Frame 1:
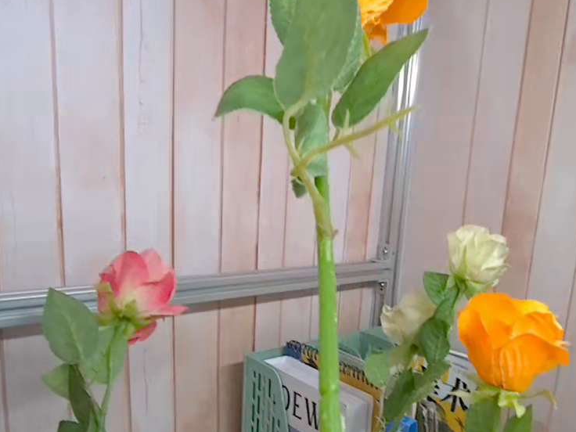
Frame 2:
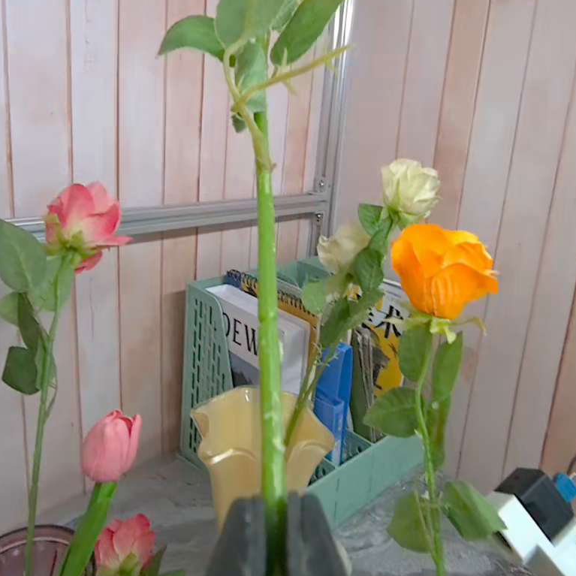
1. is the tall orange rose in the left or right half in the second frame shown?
right
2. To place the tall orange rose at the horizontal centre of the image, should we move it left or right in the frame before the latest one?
left
